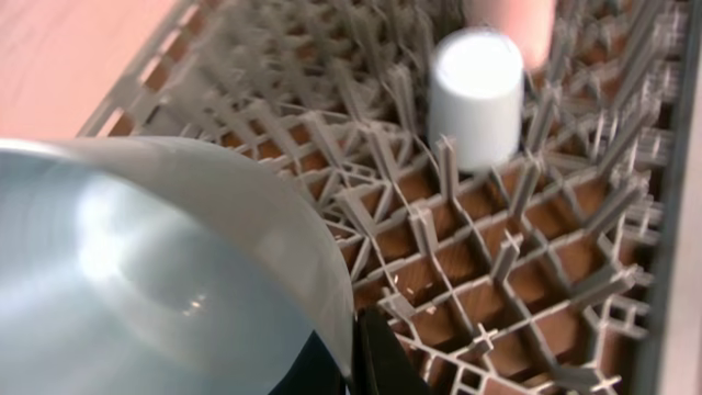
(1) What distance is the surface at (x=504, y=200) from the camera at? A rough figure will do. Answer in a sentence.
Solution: Along the camera's viewing axis, the surface at (x=504, y=200) is 29 centimeters out.
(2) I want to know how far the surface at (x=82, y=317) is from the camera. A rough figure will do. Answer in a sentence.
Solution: Along the camera's viewing axis, the surface at (x=82, y=317) is 13 centimeters out.
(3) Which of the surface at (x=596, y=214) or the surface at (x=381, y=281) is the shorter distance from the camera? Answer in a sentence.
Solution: Of the surface at (x=596, y=214) and the surface at (x=381, y=281), the shallower in depth is the surface at (x=596, y=214).
